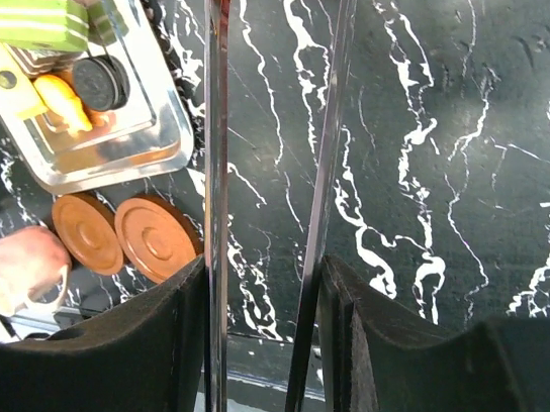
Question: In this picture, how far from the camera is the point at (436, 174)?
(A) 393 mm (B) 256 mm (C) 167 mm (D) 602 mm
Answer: (B)

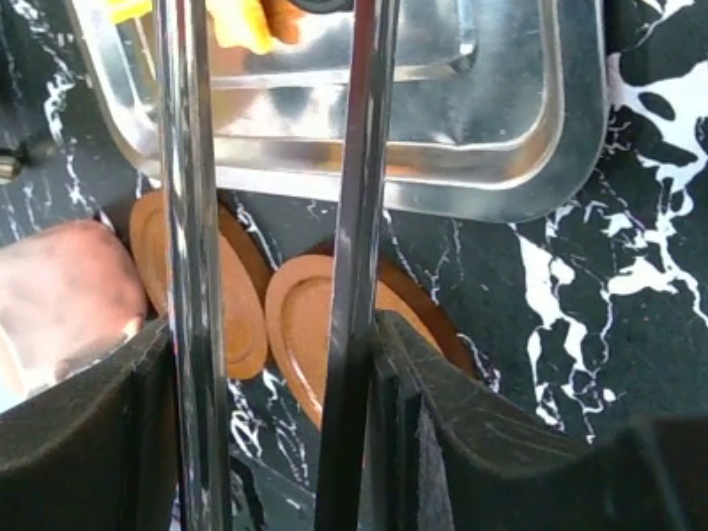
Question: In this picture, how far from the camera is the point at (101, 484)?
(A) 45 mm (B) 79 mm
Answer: (B)

